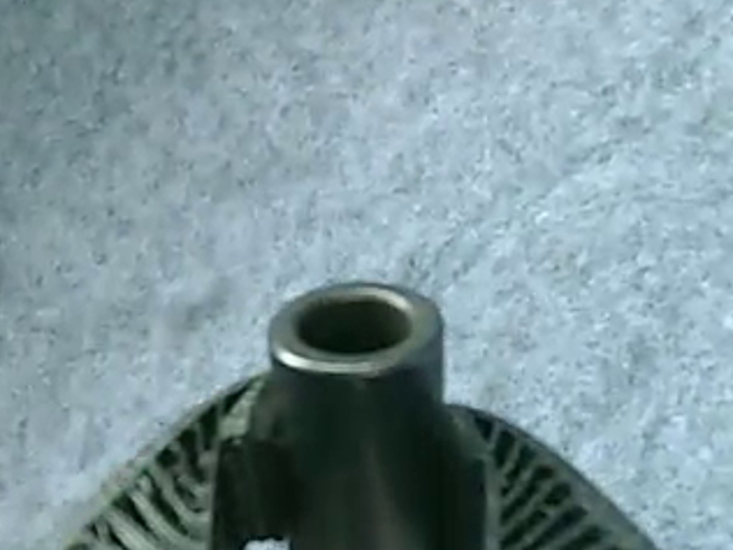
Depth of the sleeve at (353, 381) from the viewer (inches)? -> 4.1 inches
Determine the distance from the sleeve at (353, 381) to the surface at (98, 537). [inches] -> 1.1 inches
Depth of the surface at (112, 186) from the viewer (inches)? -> 10.7 inches
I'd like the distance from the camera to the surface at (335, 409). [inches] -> 4.2 inches
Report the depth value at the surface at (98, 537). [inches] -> 3.9 inches
